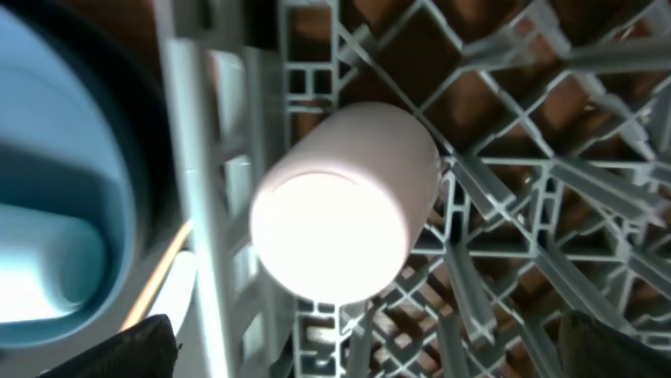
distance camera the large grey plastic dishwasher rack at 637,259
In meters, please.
0.209

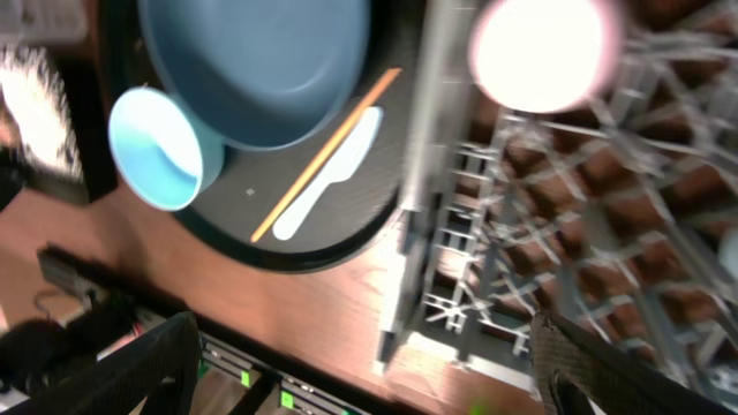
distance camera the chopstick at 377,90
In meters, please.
0.302

